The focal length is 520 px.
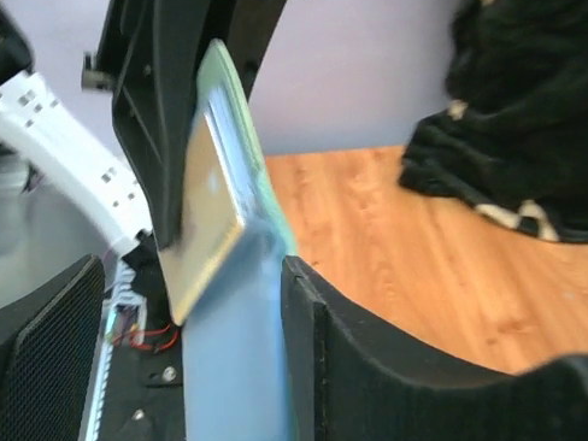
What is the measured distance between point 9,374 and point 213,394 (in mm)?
135

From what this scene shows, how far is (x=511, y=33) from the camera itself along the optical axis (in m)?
0.578

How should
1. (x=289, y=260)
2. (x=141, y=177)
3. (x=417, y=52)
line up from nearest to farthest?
(x=289, y=260) → (x=141, y=177) → (x=417, y=52)

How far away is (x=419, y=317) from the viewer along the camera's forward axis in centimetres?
60.2

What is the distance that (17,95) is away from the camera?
435 millimetres

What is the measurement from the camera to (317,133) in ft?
2.702

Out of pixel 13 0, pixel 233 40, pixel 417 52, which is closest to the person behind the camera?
pixel 233 40

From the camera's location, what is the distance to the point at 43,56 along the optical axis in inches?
26.77

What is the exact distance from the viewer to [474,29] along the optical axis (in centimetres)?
61.1

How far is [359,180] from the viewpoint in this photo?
2.506 feet

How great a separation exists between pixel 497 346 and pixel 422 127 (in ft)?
1.002

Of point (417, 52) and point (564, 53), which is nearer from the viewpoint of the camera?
point (564, 53)

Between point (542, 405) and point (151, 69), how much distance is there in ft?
0.700

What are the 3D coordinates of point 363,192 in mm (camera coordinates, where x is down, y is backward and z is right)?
(-40, -745, 92)

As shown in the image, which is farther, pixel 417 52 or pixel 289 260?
pixel 417 52

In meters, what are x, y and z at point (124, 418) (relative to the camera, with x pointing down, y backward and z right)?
(0.202, -0.514, -0.173)

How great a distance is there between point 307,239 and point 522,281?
0.249 meters

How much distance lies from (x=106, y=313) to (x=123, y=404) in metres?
0.123

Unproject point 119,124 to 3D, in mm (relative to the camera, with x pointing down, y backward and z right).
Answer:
(-47, -245, -86)

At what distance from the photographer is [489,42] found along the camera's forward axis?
0.600 m

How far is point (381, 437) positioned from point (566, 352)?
584mm

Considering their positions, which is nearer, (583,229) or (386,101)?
(583,229)

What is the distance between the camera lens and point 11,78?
434 mm
